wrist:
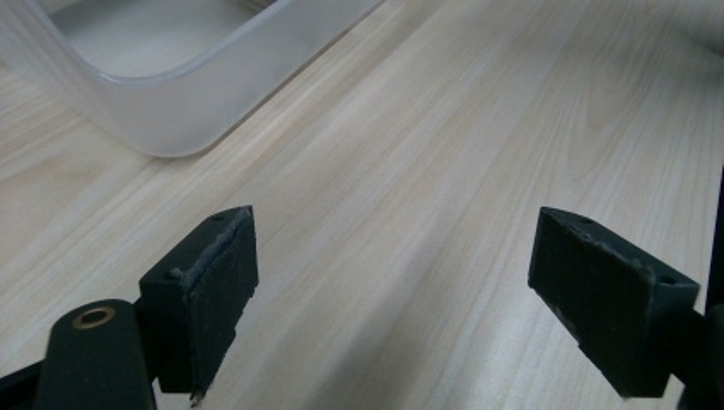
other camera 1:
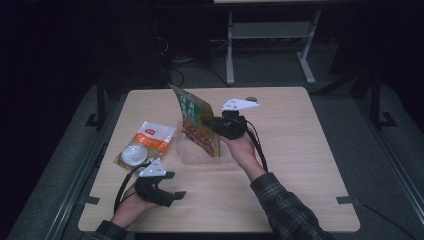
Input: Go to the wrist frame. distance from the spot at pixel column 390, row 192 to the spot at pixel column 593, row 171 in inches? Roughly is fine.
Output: 4 in.
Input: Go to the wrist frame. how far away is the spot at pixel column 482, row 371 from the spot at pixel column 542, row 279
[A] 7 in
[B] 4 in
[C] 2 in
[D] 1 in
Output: [C] 2 in
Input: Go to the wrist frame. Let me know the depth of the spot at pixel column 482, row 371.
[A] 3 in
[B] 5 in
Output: [B] 5 in
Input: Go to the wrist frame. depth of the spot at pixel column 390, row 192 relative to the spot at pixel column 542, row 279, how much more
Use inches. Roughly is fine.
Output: 3 in.
